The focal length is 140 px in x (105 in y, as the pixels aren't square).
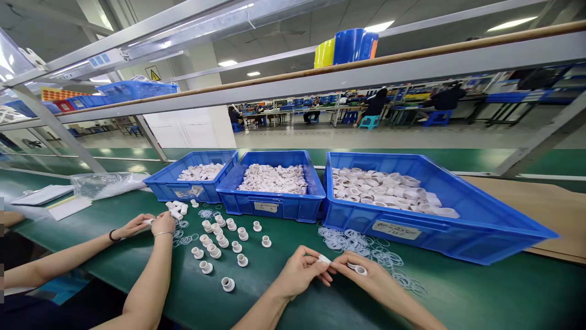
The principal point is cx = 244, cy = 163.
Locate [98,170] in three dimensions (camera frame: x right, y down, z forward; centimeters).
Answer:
(-94.5, 5.6, 92.6)

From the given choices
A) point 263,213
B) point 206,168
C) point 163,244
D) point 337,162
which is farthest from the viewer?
point 206,168

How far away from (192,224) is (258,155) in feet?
1.920

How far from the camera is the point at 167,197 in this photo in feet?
2.313

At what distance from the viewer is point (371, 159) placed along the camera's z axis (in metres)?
0.699

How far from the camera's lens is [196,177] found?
0.901 metres

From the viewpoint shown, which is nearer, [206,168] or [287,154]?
[287,154]

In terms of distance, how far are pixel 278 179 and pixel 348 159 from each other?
38.8cm

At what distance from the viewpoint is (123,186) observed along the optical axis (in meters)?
0.847

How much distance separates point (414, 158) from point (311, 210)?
595 millimetres

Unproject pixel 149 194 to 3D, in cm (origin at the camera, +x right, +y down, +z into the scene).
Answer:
(-57.2, 24.0, 86.5)

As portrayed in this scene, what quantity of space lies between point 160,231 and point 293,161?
29.80 inches

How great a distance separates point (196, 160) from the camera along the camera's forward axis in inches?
41.46

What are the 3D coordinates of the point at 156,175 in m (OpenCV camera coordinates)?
(-0.448, 0.079, 0.733)

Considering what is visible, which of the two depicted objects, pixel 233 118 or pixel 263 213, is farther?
pixel 233 118

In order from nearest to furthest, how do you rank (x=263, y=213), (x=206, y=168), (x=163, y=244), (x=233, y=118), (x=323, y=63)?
(x=323, y=63), (x=163, y=244), (x=263, y=213), (x=206, y=168), (x=233, y=118)

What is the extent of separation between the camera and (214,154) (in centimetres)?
101.0

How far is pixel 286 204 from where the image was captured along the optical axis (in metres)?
0.480

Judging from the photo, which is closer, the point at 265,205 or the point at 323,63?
the point at 323,63

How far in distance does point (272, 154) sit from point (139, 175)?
85.5 cm

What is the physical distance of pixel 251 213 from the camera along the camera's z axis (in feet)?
1.853

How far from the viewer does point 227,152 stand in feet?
3.247

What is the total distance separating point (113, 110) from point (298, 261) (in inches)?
35.30
